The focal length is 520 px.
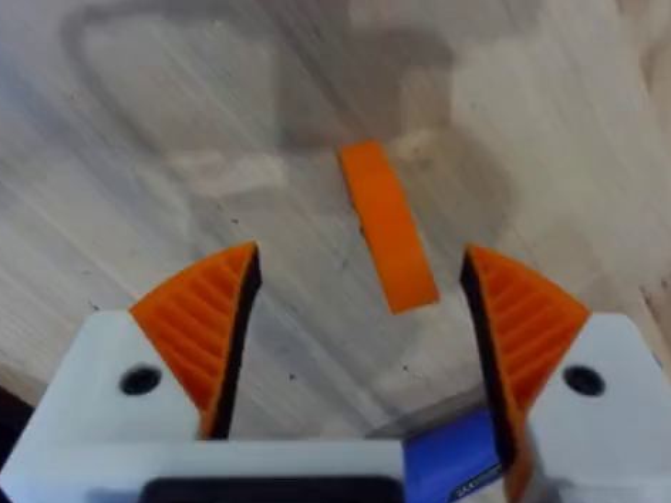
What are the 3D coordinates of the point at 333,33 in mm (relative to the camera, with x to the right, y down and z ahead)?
(-1, -101, 238)

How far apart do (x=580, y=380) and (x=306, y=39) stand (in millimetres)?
183

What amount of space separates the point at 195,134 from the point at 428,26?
0.122 m

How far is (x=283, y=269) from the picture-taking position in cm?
29.4

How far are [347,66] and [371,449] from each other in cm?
18.7

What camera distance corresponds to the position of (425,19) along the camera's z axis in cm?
24.1

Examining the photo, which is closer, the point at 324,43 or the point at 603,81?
the point at 324,43

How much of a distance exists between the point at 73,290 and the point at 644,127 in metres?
0.324

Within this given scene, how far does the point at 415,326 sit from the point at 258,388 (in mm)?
108

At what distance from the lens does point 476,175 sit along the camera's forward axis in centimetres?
28.3

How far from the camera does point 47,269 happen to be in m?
0.274

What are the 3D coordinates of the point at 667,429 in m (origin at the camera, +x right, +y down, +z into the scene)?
(0.082, 0.044, 0.126)

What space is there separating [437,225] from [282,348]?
0.120 meters

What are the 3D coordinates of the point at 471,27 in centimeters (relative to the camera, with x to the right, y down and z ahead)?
(6.5, -10.7, 24.5)

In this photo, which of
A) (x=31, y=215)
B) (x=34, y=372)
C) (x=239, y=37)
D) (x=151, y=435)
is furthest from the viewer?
(x=34, y=372)

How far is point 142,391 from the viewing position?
0.490 ft

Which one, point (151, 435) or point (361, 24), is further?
point (361, 24)

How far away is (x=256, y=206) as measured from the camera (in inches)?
10.78

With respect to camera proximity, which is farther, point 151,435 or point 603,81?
point 603,81

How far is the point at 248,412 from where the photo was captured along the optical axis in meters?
0.341

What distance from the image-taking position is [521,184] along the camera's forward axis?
289 mm

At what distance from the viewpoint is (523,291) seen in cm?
17.5

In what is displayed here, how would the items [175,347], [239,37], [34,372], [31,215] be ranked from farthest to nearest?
1. [34,372]
2. [31,215]
3. [239,37]
4. [175,347]
